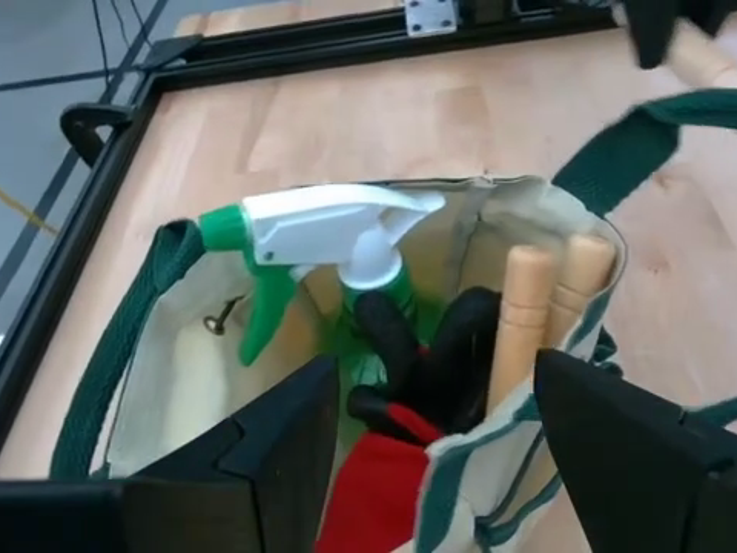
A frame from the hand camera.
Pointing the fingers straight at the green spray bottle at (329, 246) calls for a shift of 32 millimeters left and 4 millimeters up.
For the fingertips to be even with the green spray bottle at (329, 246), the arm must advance 81 millimeters.
